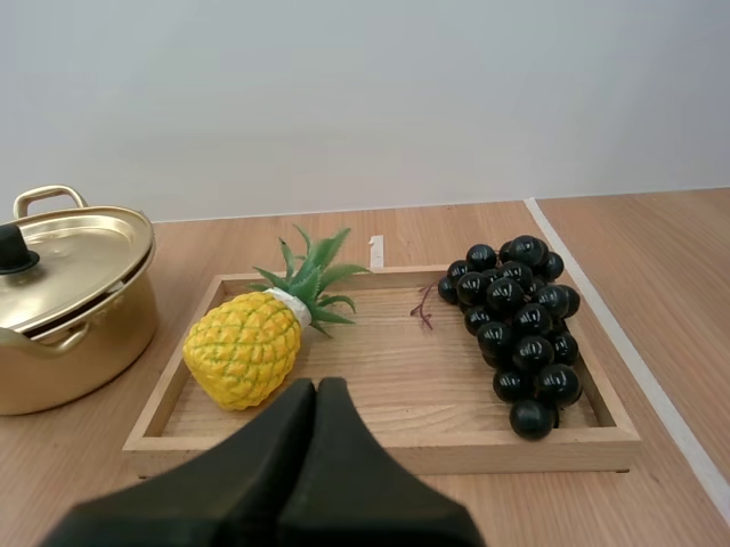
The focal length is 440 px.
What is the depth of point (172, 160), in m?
0.458
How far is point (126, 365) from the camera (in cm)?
30.6
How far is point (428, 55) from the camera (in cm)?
39.4
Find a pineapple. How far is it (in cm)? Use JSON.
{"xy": [240, 352], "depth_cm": 23.3}
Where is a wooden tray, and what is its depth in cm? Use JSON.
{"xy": [419, 382], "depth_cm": 27.2}
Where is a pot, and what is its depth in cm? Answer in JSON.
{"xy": [76, 299], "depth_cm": 25.4}
